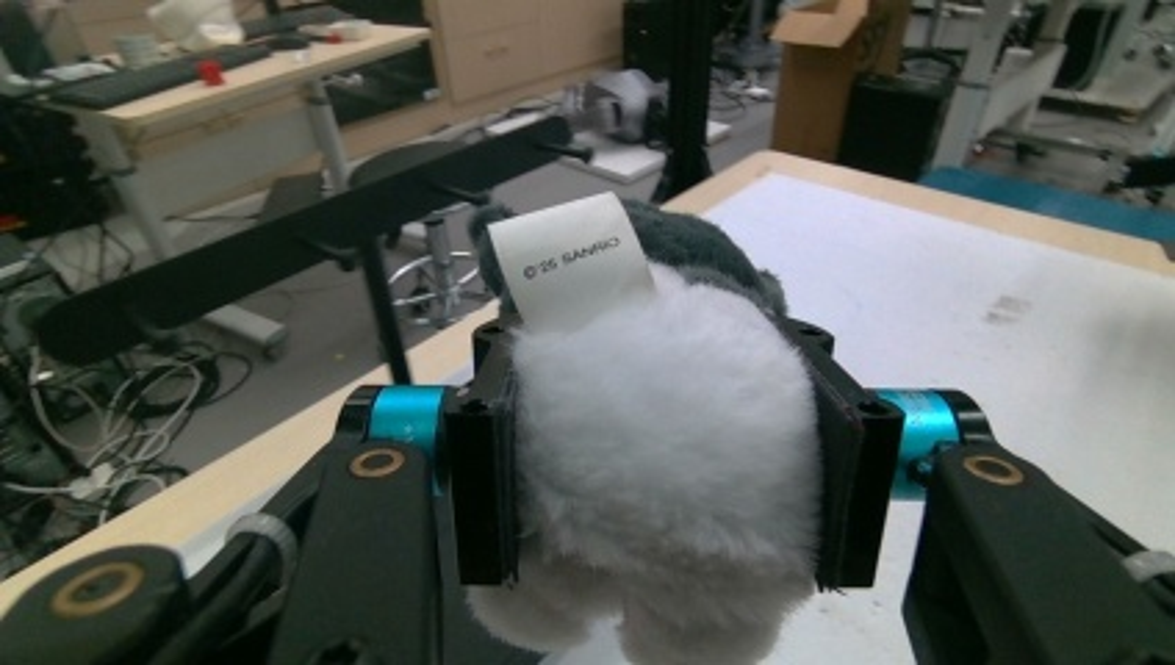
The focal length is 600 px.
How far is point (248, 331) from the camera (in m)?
1.507
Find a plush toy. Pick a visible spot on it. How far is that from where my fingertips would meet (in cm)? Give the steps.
Where the fingertips would meet: pixel (639, 371), depth ≈ 11.4 cm
Plush toy: pixel (672, 450), depth ≈ 7.8 cm
Forward = object depth − fingertip depth = 7.8 − 11.4 = -3.6 cm
Right of the fingertips ≈ 0.1 cm
Down from the fingertips ≈ 0.8 cm
Straight-line distance = √(forward² + right² + down²) = √((-3.6)² + 0.1² + 0.8²) = 3.7 cm
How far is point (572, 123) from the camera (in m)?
2.495
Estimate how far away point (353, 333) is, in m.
1.589
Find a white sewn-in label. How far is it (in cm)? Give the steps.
Location: (572, 261)
Edge pixels: (509, 284), (638, 241)
Size in the image = √((638 − 509)² + (284 − 241)²) = 136 px
True size ≈ 2.1 cm
Distance = focal length × true size ÷ size in the image = 600 × 2.1 ÷ 136 = 9.3 cm
